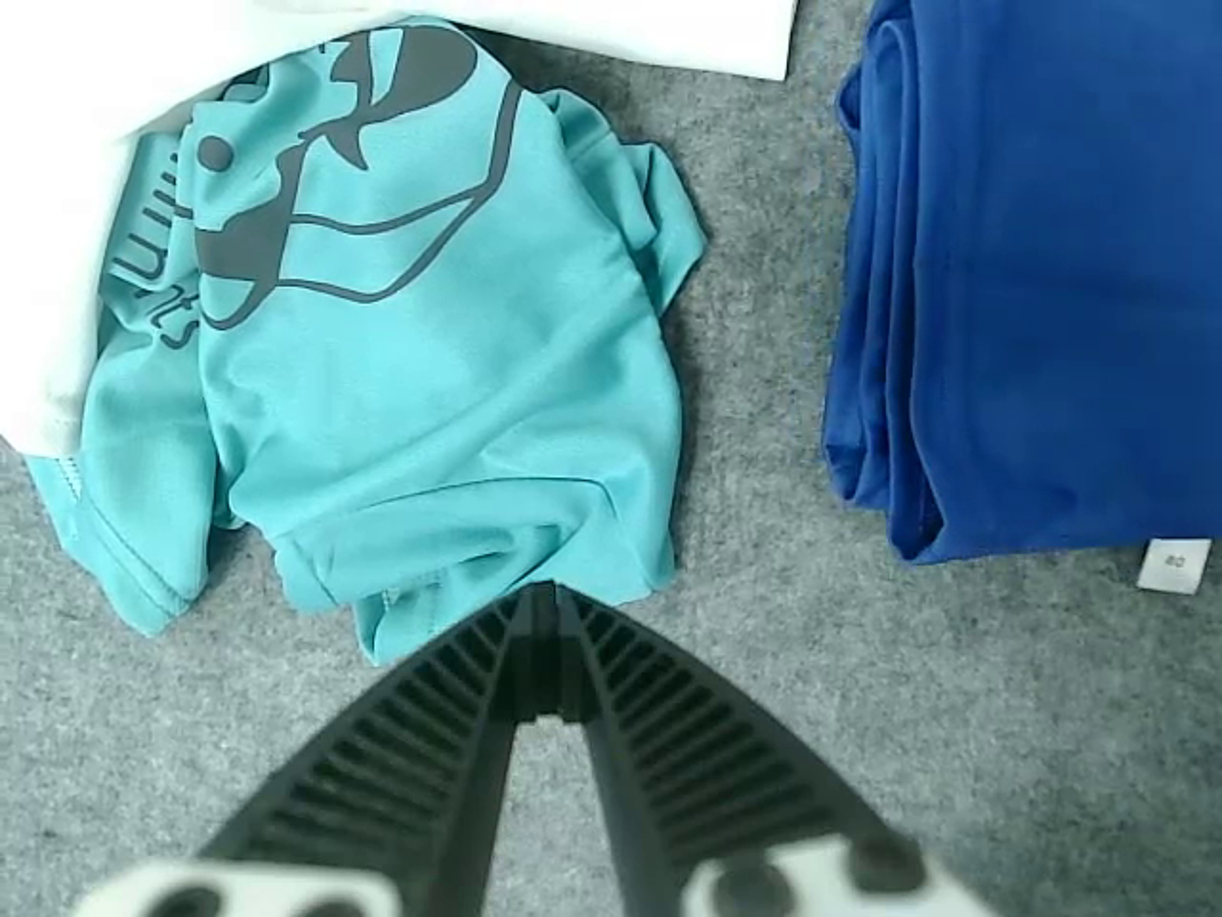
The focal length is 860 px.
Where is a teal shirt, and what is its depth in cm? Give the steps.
Position in the image: (396, 268)
Endpoints: (105, 312), (669, 366)
Size in pixels = sqrt((669 - 105)^2 + (366 - 312)^2) = 567 px
Real size ≈ 16.7 cm
Depth = focal length * real size / size in pixels = 860 * 16.7 / 567 = 25.3 cm
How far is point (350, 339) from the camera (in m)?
0.246
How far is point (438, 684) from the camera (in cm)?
10.7
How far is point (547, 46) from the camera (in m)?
0.266
